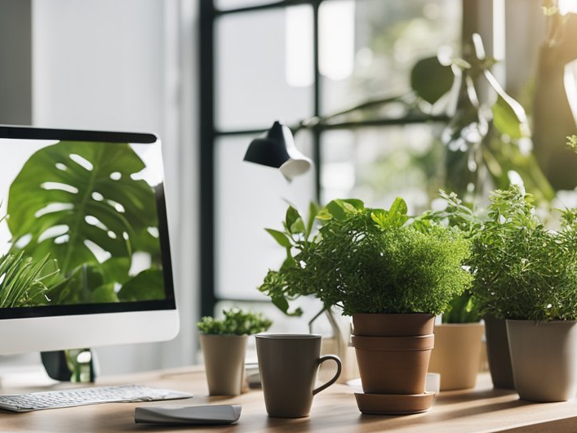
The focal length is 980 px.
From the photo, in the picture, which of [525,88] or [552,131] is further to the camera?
[525,88]

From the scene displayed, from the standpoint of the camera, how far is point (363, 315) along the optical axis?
5.03 feet

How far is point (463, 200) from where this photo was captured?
223 centimetres

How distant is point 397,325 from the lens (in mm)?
1517

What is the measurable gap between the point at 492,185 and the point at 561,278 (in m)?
0.95

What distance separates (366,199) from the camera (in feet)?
9.89

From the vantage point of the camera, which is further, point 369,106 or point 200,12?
point 200,12

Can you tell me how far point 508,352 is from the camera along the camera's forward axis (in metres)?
1.86

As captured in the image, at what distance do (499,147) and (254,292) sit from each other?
45.3 inches

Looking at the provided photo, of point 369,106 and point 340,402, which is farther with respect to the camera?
point 369,106

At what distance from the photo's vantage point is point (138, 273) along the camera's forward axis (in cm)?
186

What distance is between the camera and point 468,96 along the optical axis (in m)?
2.44

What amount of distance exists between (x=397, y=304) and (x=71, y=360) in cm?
73

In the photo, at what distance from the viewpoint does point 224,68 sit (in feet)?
11.2

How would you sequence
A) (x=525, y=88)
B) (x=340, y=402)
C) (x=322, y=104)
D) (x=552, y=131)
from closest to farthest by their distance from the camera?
1. (x=340, y=402)
2. (x=552, y=131)
3. (x=525, y=88)
4. (x=322, y=104)

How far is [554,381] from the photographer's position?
168 cm

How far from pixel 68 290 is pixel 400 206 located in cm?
61

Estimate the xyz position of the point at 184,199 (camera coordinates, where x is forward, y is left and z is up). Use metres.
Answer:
(3.40, 0.36, 0.06)

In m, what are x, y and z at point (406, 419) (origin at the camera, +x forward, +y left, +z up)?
(1.47, -0.17, -0.30)

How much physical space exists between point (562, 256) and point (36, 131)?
3.09 ft

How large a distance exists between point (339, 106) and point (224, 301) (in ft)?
2.61

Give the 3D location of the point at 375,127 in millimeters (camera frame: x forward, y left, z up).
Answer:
(3020, -260, 267)

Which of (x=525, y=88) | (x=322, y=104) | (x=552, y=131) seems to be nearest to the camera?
(x=552, y=131)
